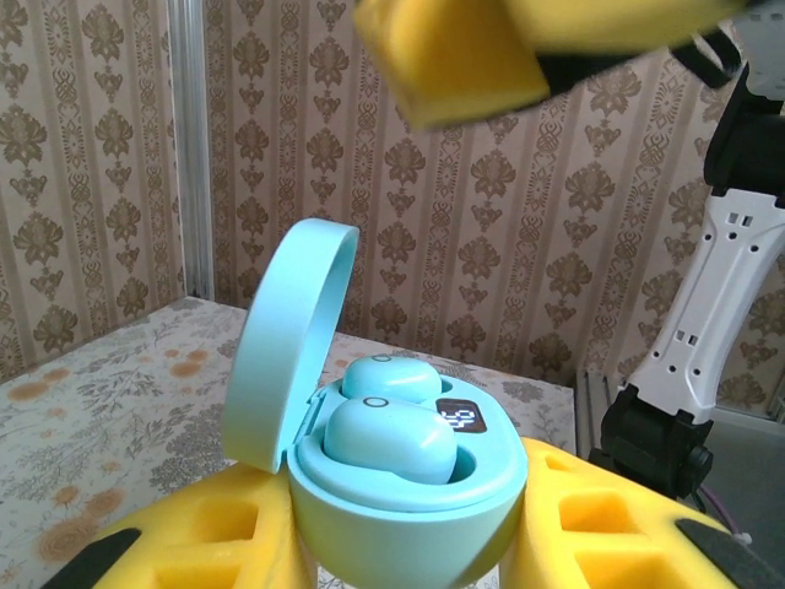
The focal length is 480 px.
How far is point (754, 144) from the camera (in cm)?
37.5
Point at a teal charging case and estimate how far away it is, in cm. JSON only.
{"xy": [383, 530], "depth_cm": 6.2}
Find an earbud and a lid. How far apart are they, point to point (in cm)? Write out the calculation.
Earbud: pixel (401, 438), depth ≈ 6.8 cm
Lid: pixel (290, 325), depth ≈ 6.1 cm
Offset across the image ≈ 2.2 cm
Depth offset = 6.8 − 6.1 = 0.7 cm
Total distance = √(offset across the image² + depth offset²) = √(2.2² + 0.7²) = 2.3 cm
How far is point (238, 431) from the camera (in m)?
0.066
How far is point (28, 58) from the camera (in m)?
0.592
